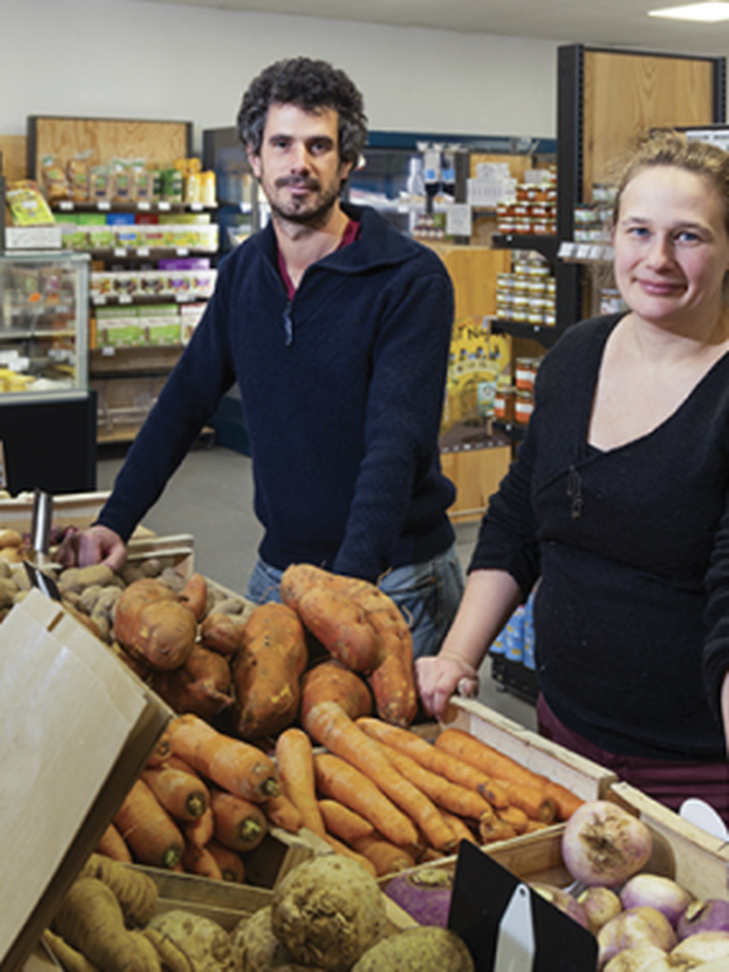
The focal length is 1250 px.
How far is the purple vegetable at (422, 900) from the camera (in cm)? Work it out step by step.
Endpoints: (383, 889), (452, 889)
Actual size ≈ 7.1 cm
Apparent size = 452 - 383 = 69 px
Depth = focal length · actual size / apparent size = 1250 · 7.1 / 69 = 128.6 cm
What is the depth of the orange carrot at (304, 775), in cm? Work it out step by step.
Endpoints: (290, 728), (306, 828)
Actual size ≈ 12.5 cm
Apparent size = √((306 - 290)² + (828 - 728)²) = 101 px
Depth = focal length · actual size / apparent size = 1250 · 12.5 / 101 = 154.7 cm
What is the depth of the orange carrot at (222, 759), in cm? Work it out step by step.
Endpoints: (166, 732), (279, 790)
Actual size ≈ 14.9 cm
Apparent size = √((279 - 166)² + (790 - 732)²) = 127 px
Depth = focal length · actual size / apparent size = 1250 · 14.9 / 127 = 146.7 cm
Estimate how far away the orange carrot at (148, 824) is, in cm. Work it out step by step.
Endpoints: (129, 790), (176, 866)
Actual size ≈ 9.8 cm
Apparent size = √((176 - 129)² + (866 - 790)²) = 89 px
Depth = focal length · actual size / apparent size = 1250 · 9.8 / 89 = 137.6 cm
